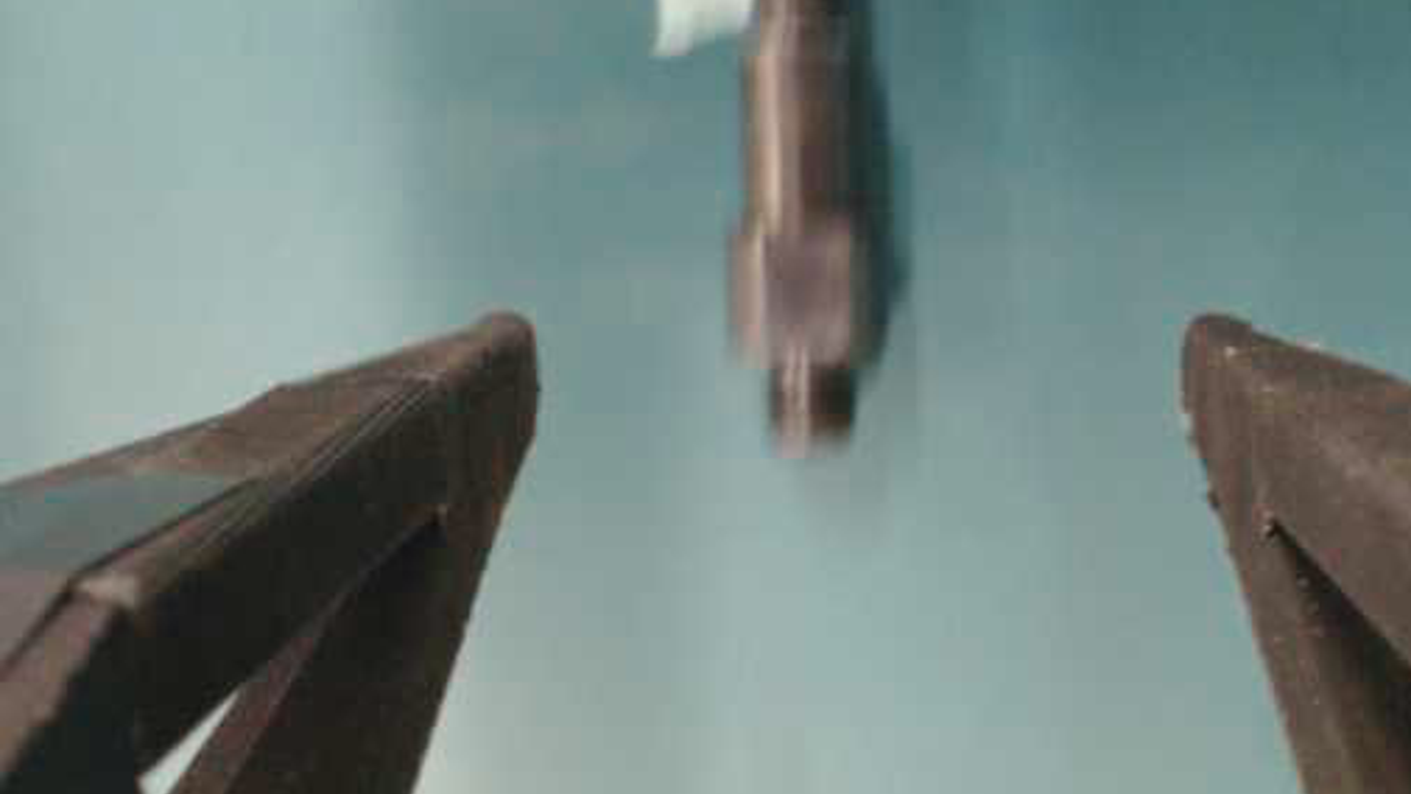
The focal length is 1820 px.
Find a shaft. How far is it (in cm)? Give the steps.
Pixel: (797, 152)
Edge pixels: (747, 160), (847, 160)
Span in pixels = 847 − 747 = 100 px
Actual span ≈ 1.2 cm
Depth = focal length × actual span / span in pixels = 1820 × 1.2 / 100 = 21.8 cm
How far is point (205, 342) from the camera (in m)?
0.223
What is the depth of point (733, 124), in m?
0.222
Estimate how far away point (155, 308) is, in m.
0.222
